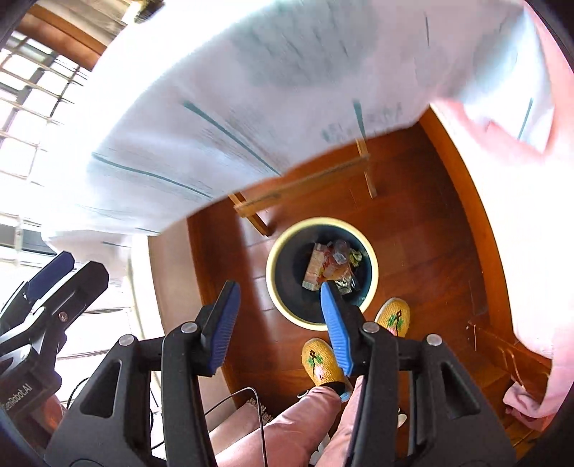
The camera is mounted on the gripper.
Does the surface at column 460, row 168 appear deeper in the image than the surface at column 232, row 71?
yes
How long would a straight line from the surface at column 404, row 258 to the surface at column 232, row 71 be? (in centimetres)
The estimated distance from the surface at column 232, row 71 to the surface at column 404, row 258 is 68.3 cm.
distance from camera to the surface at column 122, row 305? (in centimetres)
Relative to the camera, the surface at column 122, row 305 sits at a depth of 54.2 cm.
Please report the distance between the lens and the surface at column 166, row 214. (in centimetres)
From the viewpoint of this photo, the surface at column 166, row 214 is 26.5 cm away.
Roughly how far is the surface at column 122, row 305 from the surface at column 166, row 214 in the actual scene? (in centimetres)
The Euclidean distance from the surface at column 122, row 305 to the surface at column 166, row 214 measures 52.7 cm.
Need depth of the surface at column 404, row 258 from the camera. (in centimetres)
The camera is separated from the surface at column 404, row 258 by 61.1 cm.
